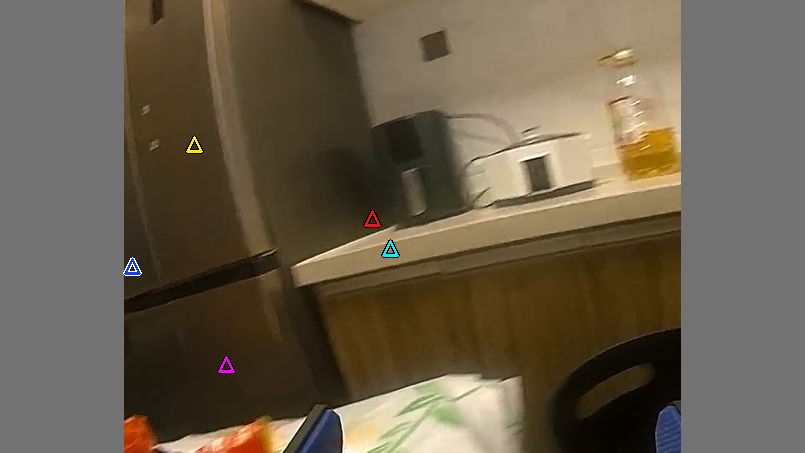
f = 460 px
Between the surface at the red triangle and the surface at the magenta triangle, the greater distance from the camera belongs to the surface at the red triangle.
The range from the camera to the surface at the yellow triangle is 98.3 centimetres.
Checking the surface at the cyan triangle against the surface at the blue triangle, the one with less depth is the surface at the cyan triangle.
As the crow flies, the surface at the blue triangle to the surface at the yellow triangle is 46.6 centimetres.
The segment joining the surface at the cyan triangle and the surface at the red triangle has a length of 48.9 centimetres.
